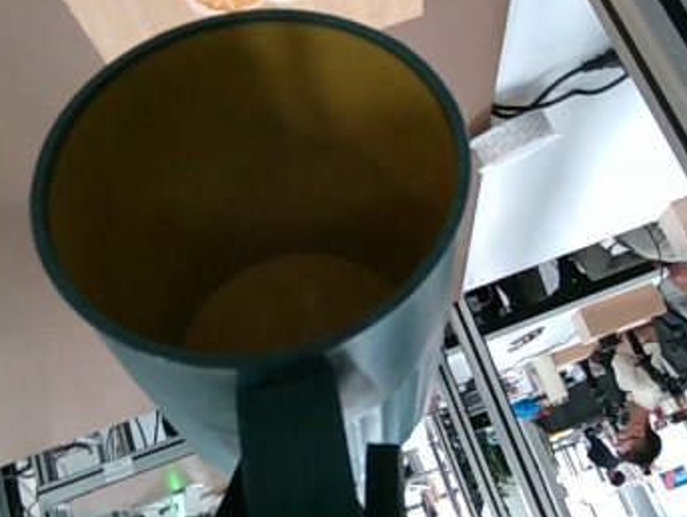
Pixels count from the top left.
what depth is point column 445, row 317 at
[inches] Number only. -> 6.1
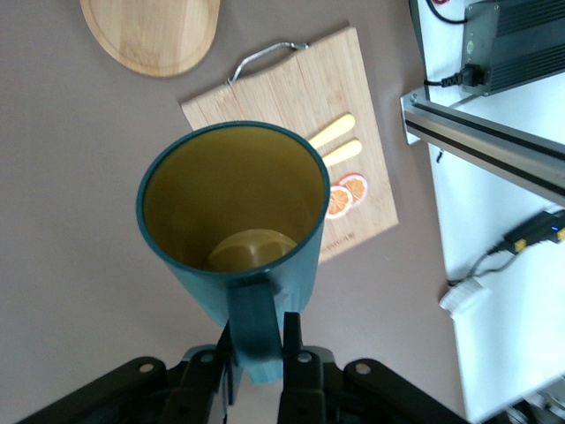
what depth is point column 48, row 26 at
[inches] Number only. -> 13.8
